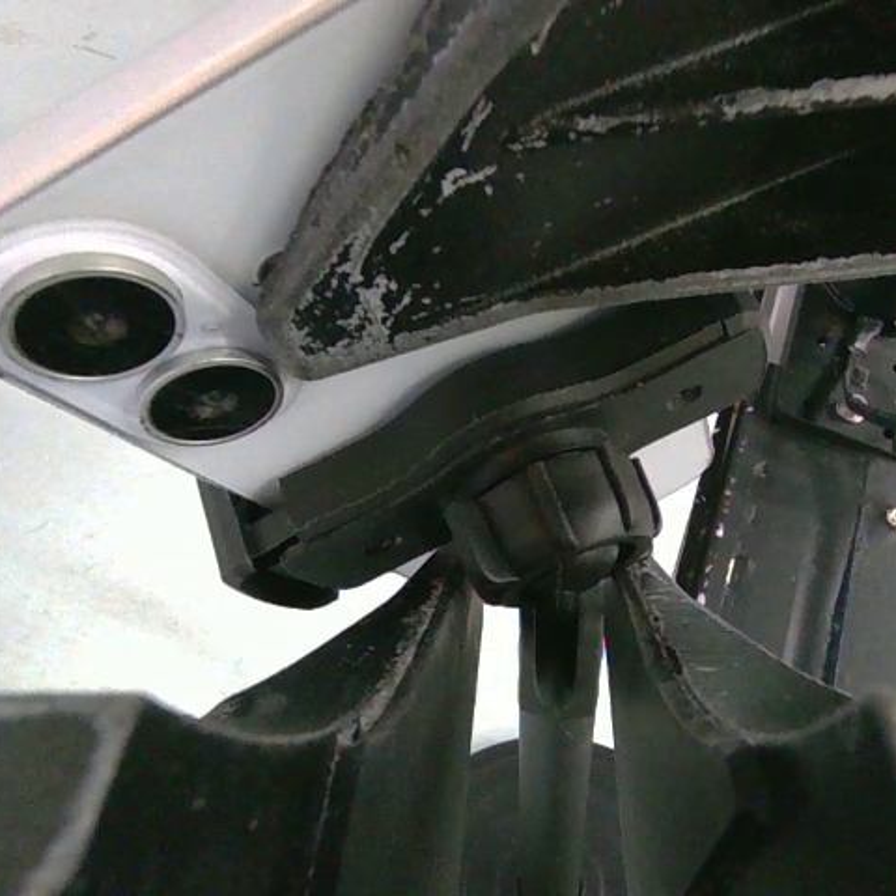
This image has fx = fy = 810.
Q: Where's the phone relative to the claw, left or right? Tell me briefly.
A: That's left.
